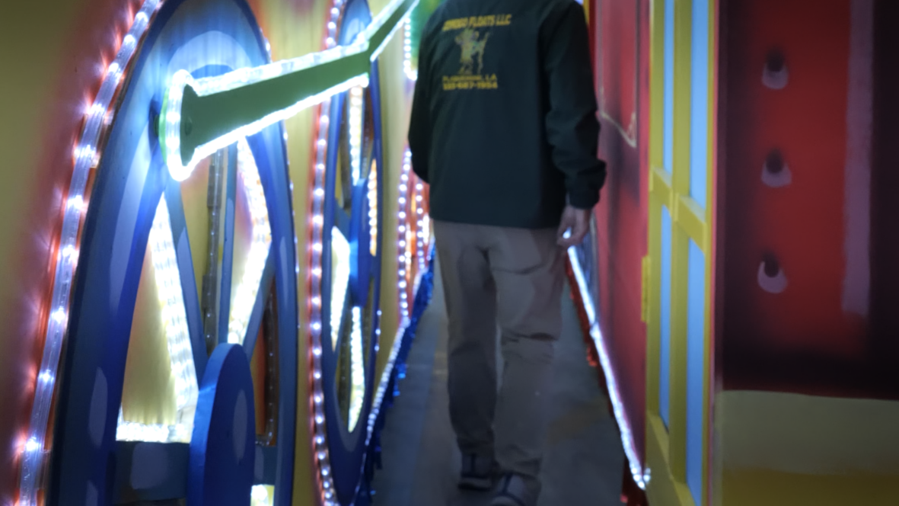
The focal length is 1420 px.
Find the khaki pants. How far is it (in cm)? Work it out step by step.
Position in the image: (526, 337)
Opposite edges: (497, 226), (535, 499)
Span in pixels = √((535 − 497)² + (499 − 226)²) = 276 px
True span ≈ 80.0 cm
Depth = focal length × true span / span in pixels = 1420 × 80.0 / 276 = 411.6 cm
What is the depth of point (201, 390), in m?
2.312
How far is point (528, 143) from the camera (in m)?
4.025
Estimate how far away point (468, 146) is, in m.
4.113
